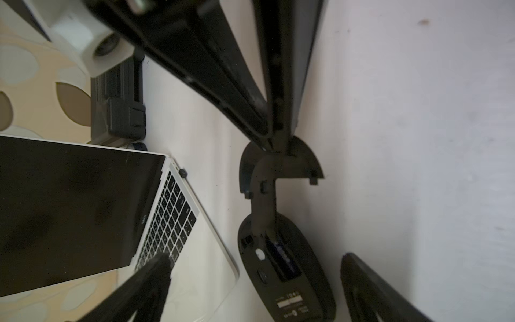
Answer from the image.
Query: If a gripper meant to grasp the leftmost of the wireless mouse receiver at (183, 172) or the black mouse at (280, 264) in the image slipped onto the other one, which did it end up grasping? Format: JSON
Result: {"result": "the black mouse"}
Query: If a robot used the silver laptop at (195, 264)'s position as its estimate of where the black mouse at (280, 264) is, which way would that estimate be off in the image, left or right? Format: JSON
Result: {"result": "left"}
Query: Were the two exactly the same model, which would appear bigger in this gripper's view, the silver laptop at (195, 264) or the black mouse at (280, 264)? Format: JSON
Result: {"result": "the black mouse"}
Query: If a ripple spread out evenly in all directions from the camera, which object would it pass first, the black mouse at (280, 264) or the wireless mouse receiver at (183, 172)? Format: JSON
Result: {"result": "the black mouse"}
